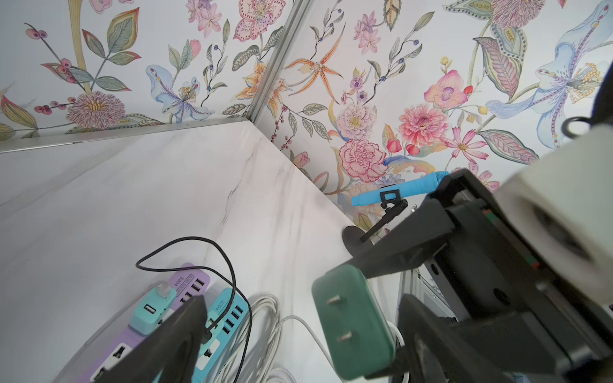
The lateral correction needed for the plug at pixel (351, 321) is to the right.
